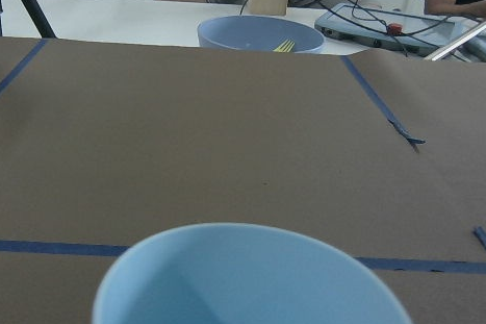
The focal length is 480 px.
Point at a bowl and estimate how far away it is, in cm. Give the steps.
Position in the image: (260, 33)
Edge pixels: (198, 30), (322, 36)
Apparent size = sqrt((322 - 198)^2 + (36 - 30)^2) = 124 px
True size: about 19.6 cm
Depth = focal length * true size / apparent size = 480 * 19.6 / 124 = 75.9 cm
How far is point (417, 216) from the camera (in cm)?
34.8
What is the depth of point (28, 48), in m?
0.610
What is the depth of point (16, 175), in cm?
36.6
